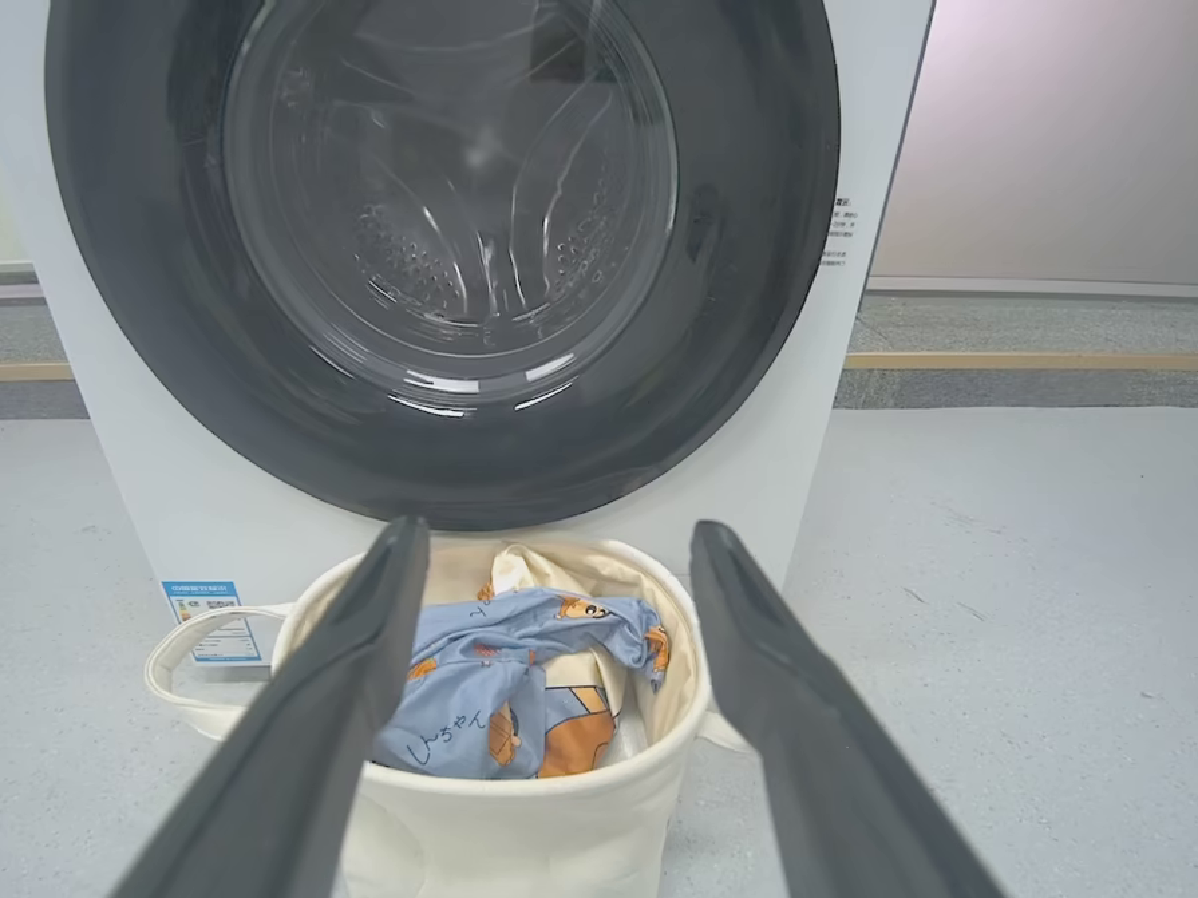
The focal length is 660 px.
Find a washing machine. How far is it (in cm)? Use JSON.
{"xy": [450, 238], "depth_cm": 49.0}
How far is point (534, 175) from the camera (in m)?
0.464
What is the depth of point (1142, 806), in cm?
61.1
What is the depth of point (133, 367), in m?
0.497
